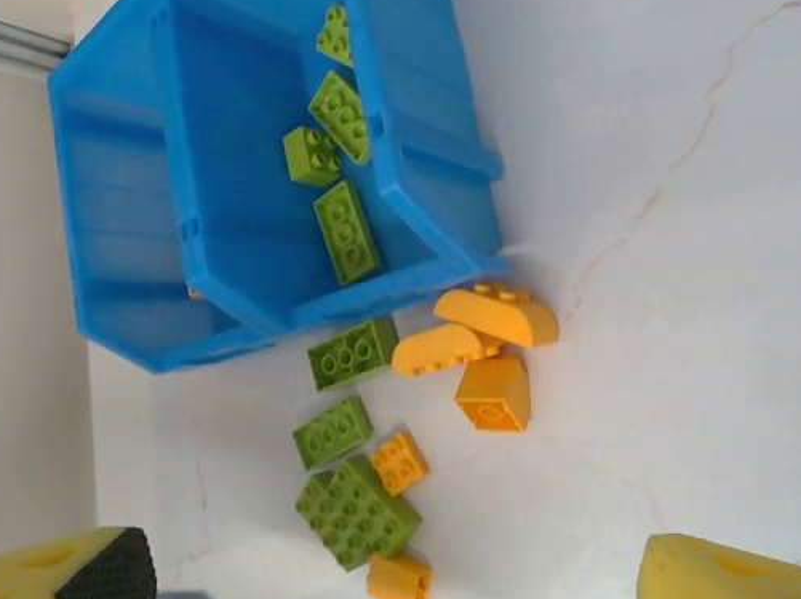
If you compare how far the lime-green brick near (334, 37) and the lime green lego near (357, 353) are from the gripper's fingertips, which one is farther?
the lime-green brick
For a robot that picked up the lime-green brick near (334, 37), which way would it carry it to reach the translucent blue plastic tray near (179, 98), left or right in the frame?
left
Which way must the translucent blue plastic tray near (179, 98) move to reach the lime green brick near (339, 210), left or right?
right
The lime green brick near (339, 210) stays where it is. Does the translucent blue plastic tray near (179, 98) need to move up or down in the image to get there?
down
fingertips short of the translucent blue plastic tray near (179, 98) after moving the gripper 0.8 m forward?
nope
